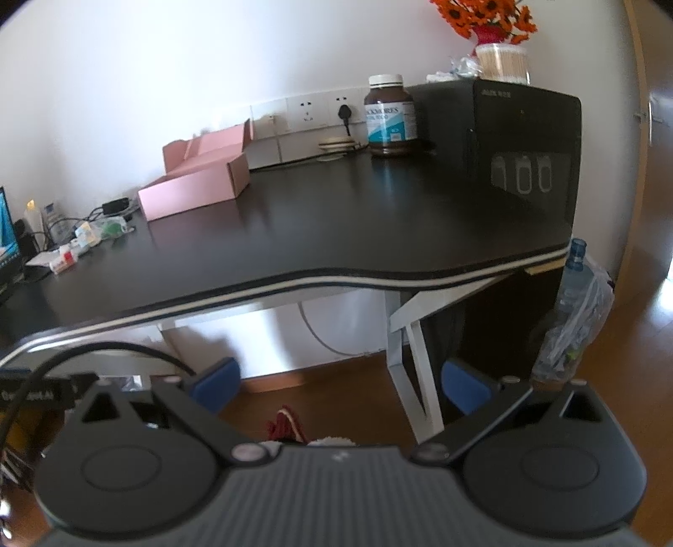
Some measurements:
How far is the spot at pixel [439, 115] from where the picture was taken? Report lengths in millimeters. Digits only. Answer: 501
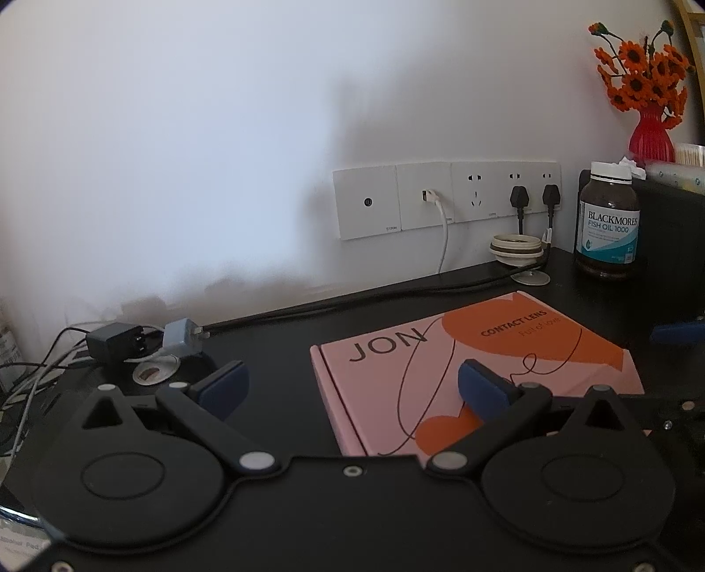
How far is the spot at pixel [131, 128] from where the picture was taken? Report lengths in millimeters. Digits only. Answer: 300
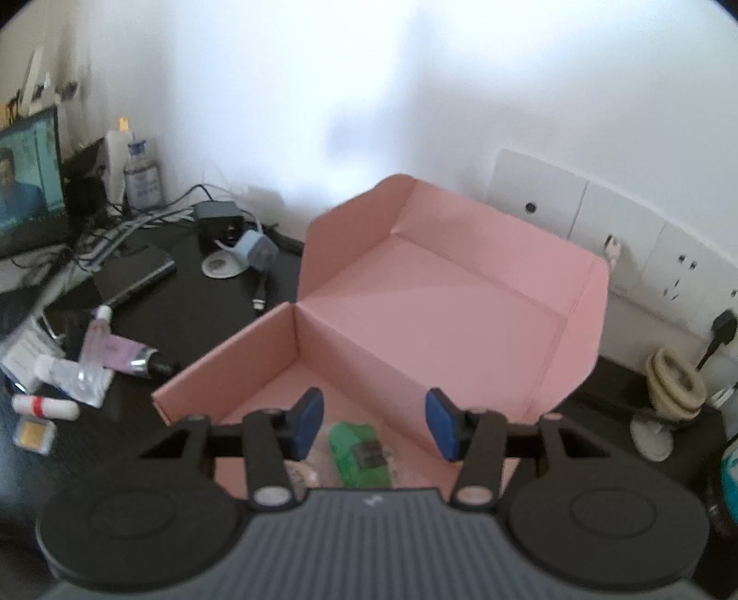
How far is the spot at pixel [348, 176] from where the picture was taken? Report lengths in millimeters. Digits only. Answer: 355
